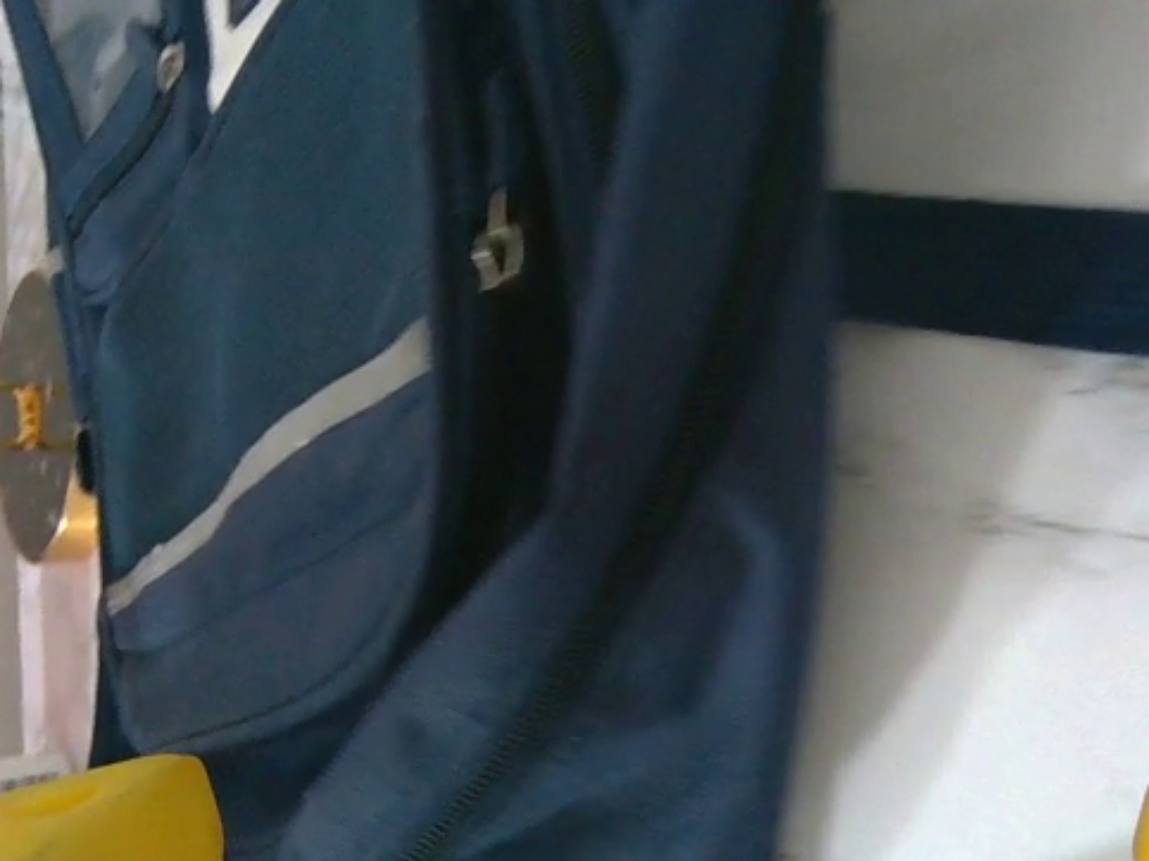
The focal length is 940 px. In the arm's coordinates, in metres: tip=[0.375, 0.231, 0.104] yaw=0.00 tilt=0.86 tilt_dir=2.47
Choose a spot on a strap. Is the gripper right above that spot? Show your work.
Strap: at (1126, 272)
Where the gripper would land: (1035, 687)
Gap right in the picture ≈ 0.017 m
Gap up in the picture ≈ 0.067 m
Picture right, in the arm's axes = (cos(yaw), sin(yaw)) = (cos(0.00), sin(0.00)) = (1.000, 0.000)
Picture up, in the arm's axes = (-sin(yaw), cos(yaw)) = (0.000, 1.000)
Move = gap right × picture right + gap up × picture up = 0.017 × (1.000, 0.000) + 0.067 × (0.000, 1.000) = (0.017, 0.067) m
New position = tip + move = (0.375, 0.231) + (0.017, 0.067) = (0.392, 0.298) m
Distance to move = √(0.017² + 0.067²) = 0.069 m
Lined up (within 0.02 m)? 0.069 ≥ 0.02, so no
